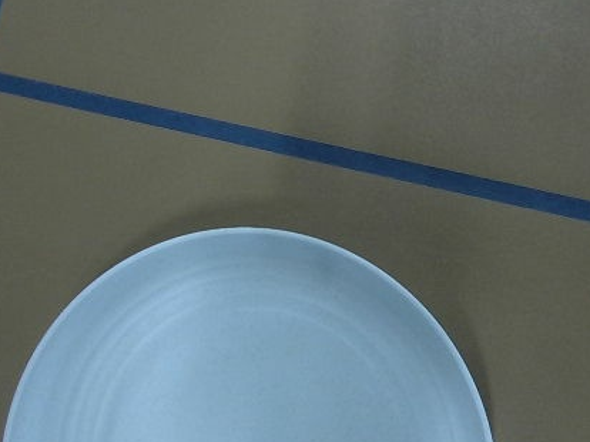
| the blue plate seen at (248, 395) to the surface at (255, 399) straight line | 0.4 cm. |
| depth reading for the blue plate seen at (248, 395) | 33.1 cm. |
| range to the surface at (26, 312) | 35.8 cm. |
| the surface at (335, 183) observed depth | 33.2 cm. |
